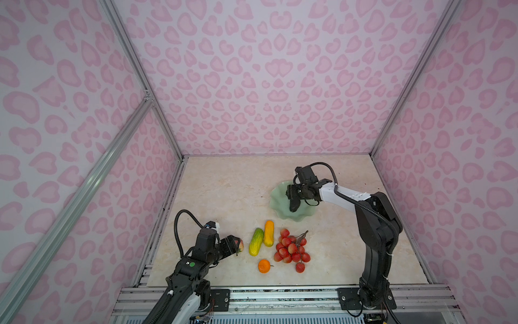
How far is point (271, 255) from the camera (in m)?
0.854
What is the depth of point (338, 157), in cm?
123.2
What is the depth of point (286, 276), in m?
0.807
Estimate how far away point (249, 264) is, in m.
0.836
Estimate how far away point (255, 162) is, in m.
1.207
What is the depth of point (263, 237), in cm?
87.9
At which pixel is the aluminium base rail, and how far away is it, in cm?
(436, 301), 74.0 cm
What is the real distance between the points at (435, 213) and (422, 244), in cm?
15.9
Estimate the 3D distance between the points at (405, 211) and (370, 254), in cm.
58.2
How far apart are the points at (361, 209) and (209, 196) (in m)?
0.762
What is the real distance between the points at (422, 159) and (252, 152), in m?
0.869
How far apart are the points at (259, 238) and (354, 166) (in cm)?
70.8
